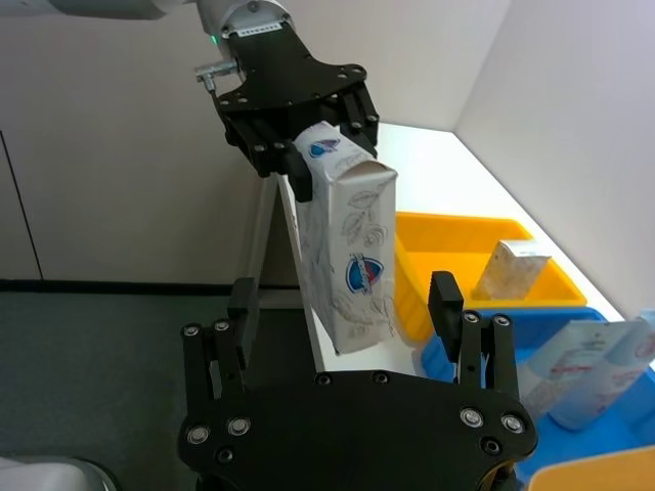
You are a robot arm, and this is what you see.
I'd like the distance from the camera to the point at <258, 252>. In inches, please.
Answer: 45.7
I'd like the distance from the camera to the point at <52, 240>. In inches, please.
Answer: 41.0
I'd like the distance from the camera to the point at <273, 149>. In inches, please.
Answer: 8.4
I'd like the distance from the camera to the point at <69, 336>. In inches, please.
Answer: 42.3
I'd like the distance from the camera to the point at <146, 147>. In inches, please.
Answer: 36.2
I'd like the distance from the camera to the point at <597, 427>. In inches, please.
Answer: 17.7
